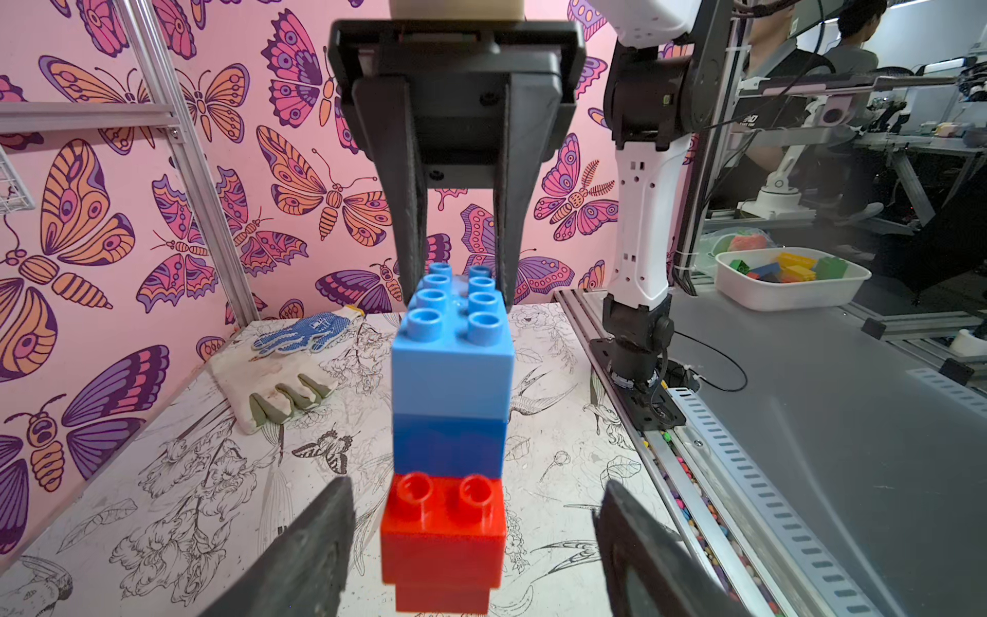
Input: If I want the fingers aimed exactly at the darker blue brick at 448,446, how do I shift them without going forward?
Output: left 8 mm, up 14 mm
